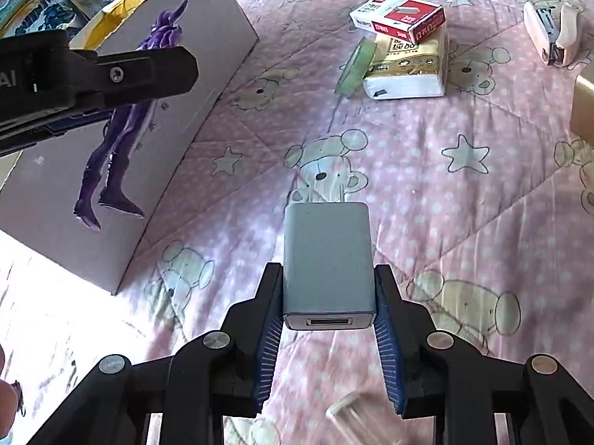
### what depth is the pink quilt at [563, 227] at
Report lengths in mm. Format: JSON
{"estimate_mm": 148}

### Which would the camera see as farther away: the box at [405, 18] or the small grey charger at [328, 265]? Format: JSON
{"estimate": "box"}

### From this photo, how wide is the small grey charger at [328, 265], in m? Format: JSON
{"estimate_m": 0.029}

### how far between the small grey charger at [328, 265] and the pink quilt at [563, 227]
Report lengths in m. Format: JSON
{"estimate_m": 0.125}

